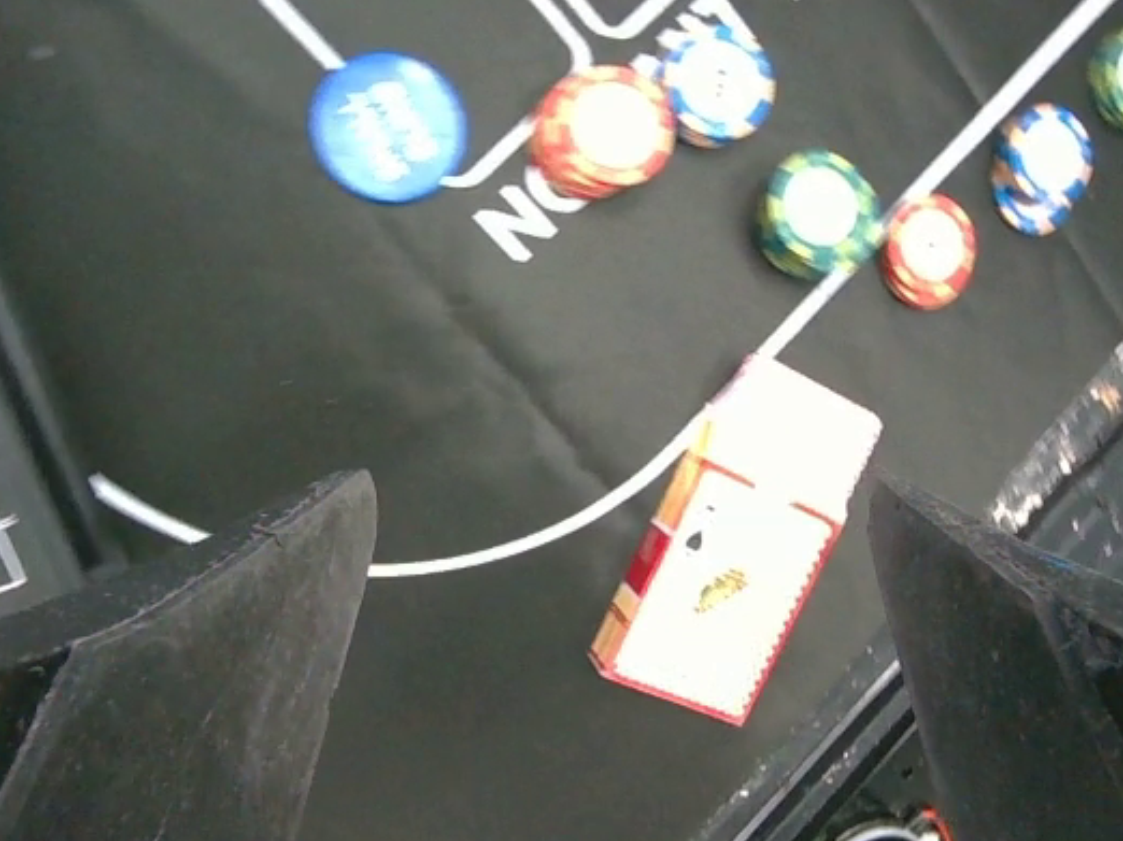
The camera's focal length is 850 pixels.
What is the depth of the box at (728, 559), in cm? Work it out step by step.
Physical size ≈ 13.5 cm
Edge pixels: (660, 696), (816, 382)
Size in pixels = √((816 − 660)² + (696 − 382)²) = 351 px
Depth = focal length × physical size ÷ size in pixels = 850 × 13.5 ÷ 351 = 32.7 cm
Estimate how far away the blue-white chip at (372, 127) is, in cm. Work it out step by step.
Physical size ≈ 5.0 cm
Edge pixels: (310, 127), (465, 127)
Size in pixels = 465 − 310 = 155 px
Depth = focal length × physical size ÷ size in pixels = 850 × 5.0 ÷ 155 = 27.4 cm
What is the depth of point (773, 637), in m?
0.333
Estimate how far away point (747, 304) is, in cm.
33.3
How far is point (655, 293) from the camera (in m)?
0.321
